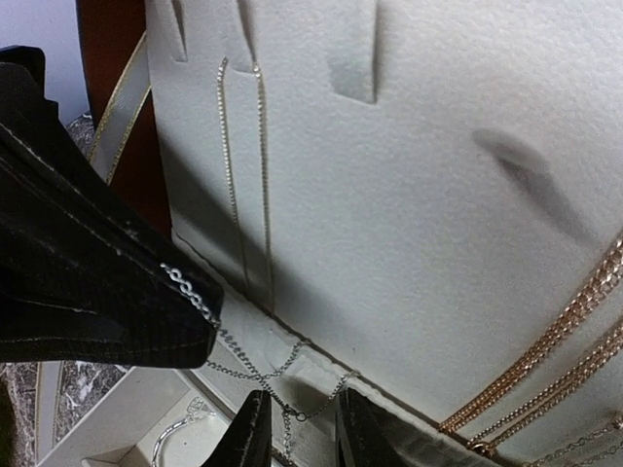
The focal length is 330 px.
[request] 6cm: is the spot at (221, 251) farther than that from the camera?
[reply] yes
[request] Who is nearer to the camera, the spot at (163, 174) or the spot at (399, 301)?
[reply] the spot at (399, 301)
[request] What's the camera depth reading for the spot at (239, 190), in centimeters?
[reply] 7.9cm
